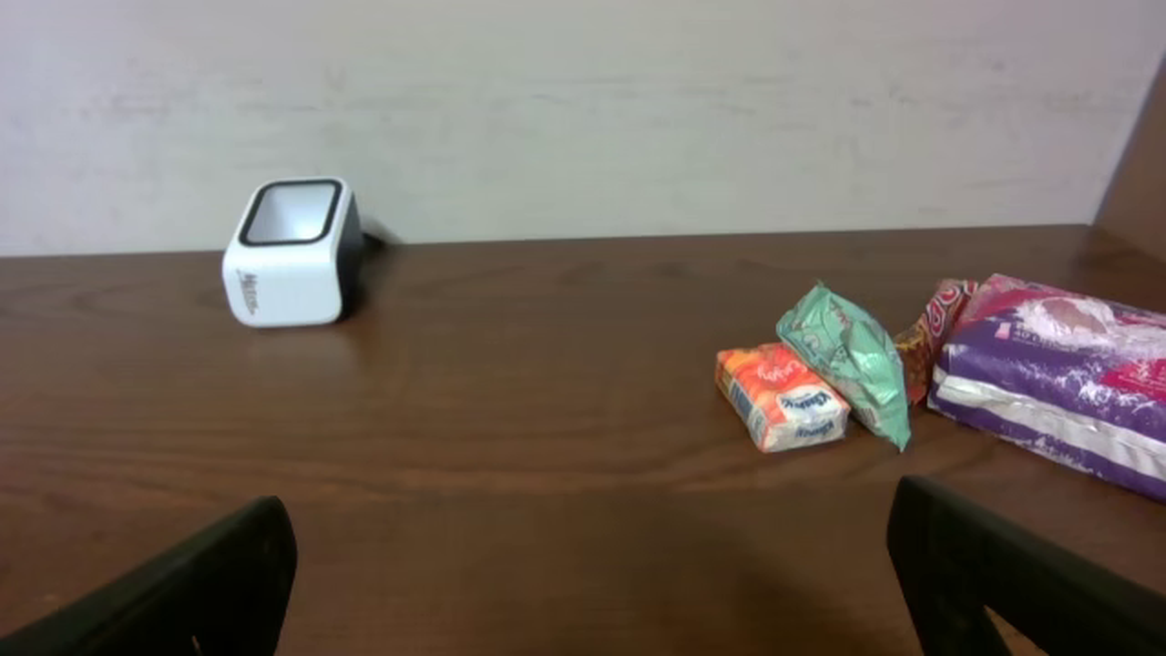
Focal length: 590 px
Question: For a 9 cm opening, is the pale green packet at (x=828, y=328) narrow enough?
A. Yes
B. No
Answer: A.

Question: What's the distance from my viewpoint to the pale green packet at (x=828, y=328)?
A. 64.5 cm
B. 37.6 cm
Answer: B.

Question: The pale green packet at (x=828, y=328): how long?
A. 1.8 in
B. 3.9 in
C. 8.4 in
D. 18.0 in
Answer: B.

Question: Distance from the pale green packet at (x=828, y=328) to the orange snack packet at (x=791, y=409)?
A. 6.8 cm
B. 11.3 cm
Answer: A.

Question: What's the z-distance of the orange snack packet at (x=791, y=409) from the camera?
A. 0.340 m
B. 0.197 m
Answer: A.

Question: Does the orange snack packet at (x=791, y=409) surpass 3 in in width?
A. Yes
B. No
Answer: B.

